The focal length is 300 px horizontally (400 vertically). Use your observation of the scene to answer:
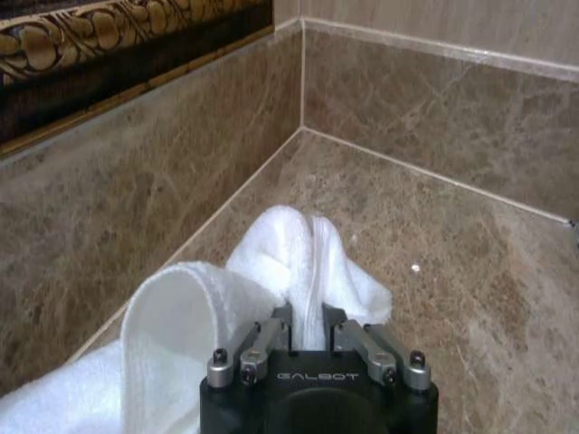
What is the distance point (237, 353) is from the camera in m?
0.13

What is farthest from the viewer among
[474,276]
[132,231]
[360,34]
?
[360,34]

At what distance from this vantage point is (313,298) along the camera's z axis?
19.2 centimetres

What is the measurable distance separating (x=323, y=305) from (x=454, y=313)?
149mm

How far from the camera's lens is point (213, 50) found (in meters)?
0.28

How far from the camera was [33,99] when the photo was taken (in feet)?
0.55

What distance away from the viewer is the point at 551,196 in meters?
0.35

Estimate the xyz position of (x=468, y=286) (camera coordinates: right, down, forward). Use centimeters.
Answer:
(17.0, 4.8, 28.9)

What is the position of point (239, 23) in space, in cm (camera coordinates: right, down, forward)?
(-5.7, -15.2, 30.1)

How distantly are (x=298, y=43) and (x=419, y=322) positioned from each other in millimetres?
315

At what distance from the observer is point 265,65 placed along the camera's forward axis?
363 millimetres

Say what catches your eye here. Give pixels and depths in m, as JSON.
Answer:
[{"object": "counter", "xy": [452, 270], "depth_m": 0.301}, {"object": "white towel", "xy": [270, 270], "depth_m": 0.203}]

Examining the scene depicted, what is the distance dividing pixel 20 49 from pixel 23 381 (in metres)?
0.17

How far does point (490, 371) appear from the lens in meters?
0.24

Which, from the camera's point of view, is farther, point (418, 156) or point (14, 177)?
point (418, 156)

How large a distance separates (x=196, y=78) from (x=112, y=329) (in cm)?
18.6

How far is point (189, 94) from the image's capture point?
27.3 cm

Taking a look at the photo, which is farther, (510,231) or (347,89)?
(347,89)
